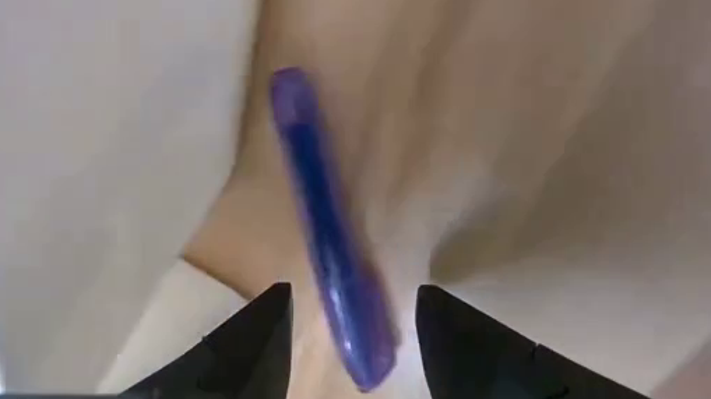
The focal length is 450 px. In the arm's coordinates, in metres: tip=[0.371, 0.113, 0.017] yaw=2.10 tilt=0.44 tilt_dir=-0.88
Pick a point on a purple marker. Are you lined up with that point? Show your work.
Purple marker: at (326, 225)
Where the gripper would land: (379, 286)
Offset right in the image ≈ -0.013 m
Offset up in the image ≈ 0.017 m
Image right, in the arm's axes = (cos(yaw), sin(yaw)) = (cos(2.10), sin(2.10)) = (-0.505, 0.863)
Image up, in the arm's axes = (-sin(yaw), cos(yaw)) = (-0.863, -0.505)
Move = offset right * image right + offset up * image up = -0.013 * (-0.505, 0.863) + 0.017 * (-0.863, -0.505) = (-0.008, -0.020) m
New position = tip + move = (0.371, 0.113) + (-0.008, -0.020) = (0.363, 0.093) m
Length of the move = sqrt((-0.008)^2 + (-0.020)^2) = 0.022 m
Lined up (within 0.02 m)? 0.022 >= 0.02, so no
